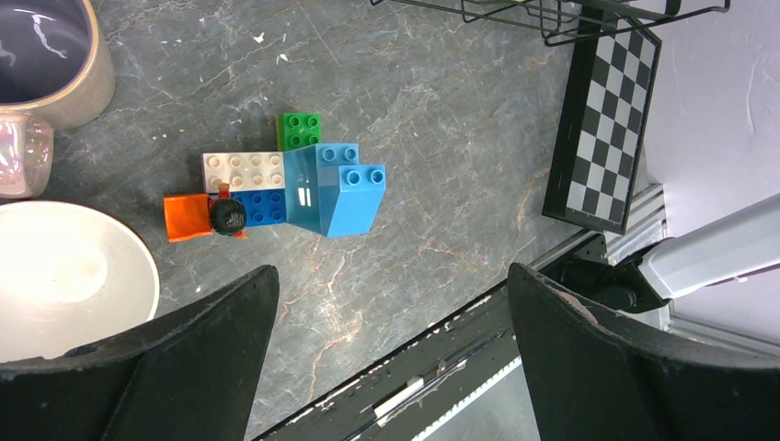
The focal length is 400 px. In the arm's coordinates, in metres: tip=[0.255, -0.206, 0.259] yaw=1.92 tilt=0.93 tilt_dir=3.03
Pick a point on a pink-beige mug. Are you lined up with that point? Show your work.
Pink-beige mug: at (41, 112)
Spot straight below the gripper: (258, 226)
Gap right in the picture ~ -0.124 m
Gap up in the picture ~ 0.072 m
Picture right, in the arm's axes = (cos(yaw), sin(yaw)) = (cos(1.92), sin(1.92)) = (-0.342, 0.940)
Picture up, in the arm's axes = (-sin(yaw), cos(yaw)) = (-0.940, -0.342)
Move = gap right * picture right + gap up * picture up = -0.124 * (-0.342, 0.940) + 0.072 * (-0.940, -0.342) = (-0.025, -0.141) m
Target = tip + move = (0.255, -0.206) + (-0.025, -0.141) = (0.230, -0.347) m
Distance to move = sqrt((-0.025)**2 + (-0.141)**2) = 0.143 m
Lined up (within 0.02 m)? 0.143 >= 0.02, so no
